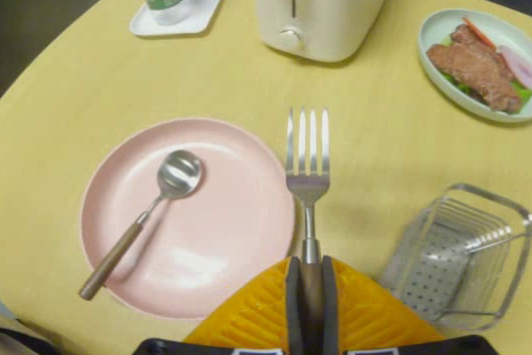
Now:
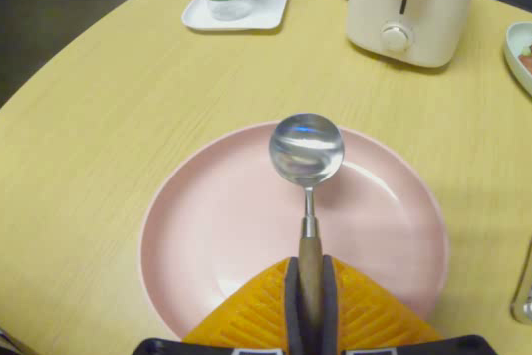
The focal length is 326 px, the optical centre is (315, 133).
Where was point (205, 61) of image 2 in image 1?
[145, 65]
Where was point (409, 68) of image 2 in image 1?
[313, 63]
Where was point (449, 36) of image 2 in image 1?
[343, 34]
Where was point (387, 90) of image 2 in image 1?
[290, 85]
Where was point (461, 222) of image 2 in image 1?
[331, 206]
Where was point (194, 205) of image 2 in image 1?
[122, 186]
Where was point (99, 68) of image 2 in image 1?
[66, 74]
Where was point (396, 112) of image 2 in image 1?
[290, 106]
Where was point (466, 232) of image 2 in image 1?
[334, 215]
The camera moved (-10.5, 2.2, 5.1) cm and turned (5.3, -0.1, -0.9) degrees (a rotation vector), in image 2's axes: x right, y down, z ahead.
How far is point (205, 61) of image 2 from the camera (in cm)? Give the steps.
Same point in image 1: (145, 65)
Lens distortion: too large to triangulate
Estimated depth ≈ 36.0 cm
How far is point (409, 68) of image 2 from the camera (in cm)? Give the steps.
Same point in image 1: (313, 63)
Lens distortion: too large to triangulate
Estimated depth ≈ 35.3 cm
